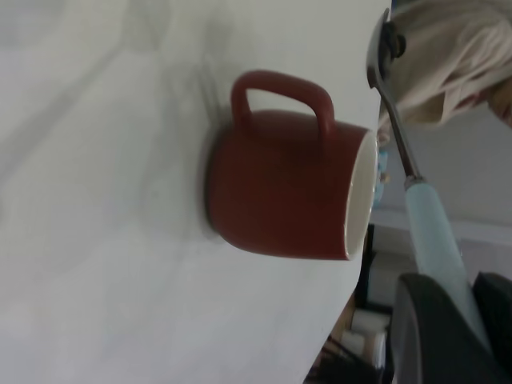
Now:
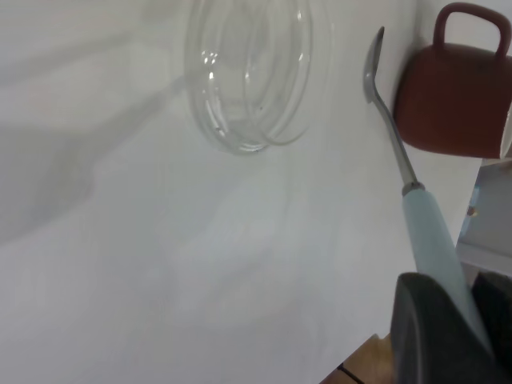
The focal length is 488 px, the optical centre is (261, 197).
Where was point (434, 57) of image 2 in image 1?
[238, 143]
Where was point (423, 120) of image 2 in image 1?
[241, 230]
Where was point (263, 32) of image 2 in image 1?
out of view
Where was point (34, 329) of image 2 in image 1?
out of view
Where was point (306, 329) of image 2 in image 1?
out of view
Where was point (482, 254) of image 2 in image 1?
[400, 217]
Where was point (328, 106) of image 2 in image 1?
[38, 316]
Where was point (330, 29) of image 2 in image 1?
out of view
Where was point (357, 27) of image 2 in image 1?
[61, 181]
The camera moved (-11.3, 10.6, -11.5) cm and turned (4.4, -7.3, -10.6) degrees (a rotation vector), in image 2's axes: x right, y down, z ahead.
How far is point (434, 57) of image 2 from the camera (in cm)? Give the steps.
Same point in image 1: (238, 143)
Lens distortion: small
With the camera's turn undone = (238, 143) rotated by (-4.4, 7.3, 10.6) degrees = (307, 183)
Parallax in x = 307 - 434 = -127 px
Pixels from centre = 307 - 261 = 46 px
Depth = (focal length * move right - pixels from centre * move ahead) / parallax = (488 * (-11.3) - 46 * (-11.5)) / (-127) = (-5514.4 - (-529)) / (-127) = -4985.4 / (-127) = 39.3 cm
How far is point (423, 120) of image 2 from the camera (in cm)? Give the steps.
Same point in image 1: (241, 230)
Lens distortion: small
With the camera's turn undone = (241, 230) rotated by (-4.4, 7.3, 10.6) degrees = (294, 269)
Parallax in y = 269 - 120 = 149 px
Pixels from centre = 269 - 197 = 72 px
Depth = (focal length * move down - pixels from centre * move ahead) / parallax = (488 * 10.6 - 72 * (-11.5)) / 149 = (5172.8 - (-828)) / 149 = 6000.8 / 149 = 40.3 cm
